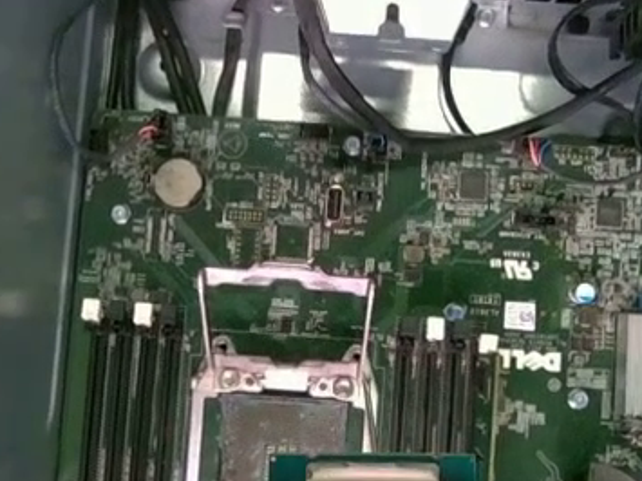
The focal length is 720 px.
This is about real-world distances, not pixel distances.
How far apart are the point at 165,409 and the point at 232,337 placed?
1.55 inches

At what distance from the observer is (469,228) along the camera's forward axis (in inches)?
11.82

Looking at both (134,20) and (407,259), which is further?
(134,20)

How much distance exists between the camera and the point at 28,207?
0.25 m

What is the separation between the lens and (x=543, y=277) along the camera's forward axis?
298mm

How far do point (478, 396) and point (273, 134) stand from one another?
0.451 feet

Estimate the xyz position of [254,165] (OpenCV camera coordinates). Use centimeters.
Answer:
(-2.8, -3.1, 30.3)

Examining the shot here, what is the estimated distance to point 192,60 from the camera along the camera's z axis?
324mm

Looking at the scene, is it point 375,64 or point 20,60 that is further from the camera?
point 375,64

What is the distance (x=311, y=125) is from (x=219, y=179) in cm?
4.5

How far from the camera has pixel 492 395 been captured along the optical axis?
29.1 centimetres

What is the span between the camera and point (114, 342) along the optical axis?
0.960 ft

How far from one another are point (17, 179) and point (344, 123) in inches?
5.43

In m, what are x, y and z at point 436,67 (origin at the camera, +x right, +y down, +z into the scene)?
(0.052, -0.077, 0.320)

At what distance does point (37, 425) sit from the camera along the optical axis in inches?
10.79

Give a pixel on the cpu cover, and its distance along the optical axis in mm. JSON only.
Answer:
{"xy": [286, 378], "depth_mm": 287}

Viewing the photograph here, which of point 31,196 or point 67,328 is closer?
point 31,196

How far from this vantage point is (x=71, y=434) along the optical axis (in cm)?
29.2
